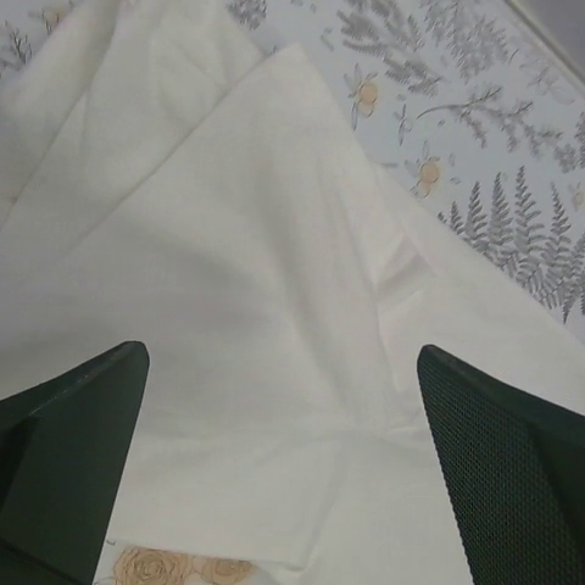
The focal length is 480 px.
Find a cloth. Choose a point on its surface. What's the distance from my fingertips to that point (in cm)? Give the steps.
Where the fingertips would meet: pixel (278, 354), depth ≈ 14.9 cm
Cloth: pixel (188, 201), depth ≈ 22.8 cm
Forward = object depth − fingertip depth = 22.8 − 14.9 = 7.9 cm
Right of the fingertips ≈ -4.4 cm
Down from the fingertips ≈ -6.3 cm
Distance = √(forward² + right² + down²) = √(7.9² + (-4.4)² + (-6.3)²) = 11.0 cm
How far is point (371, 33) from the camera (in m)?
0.251
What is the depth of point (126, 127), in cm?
21.4
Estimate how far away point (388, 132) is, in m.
0.262
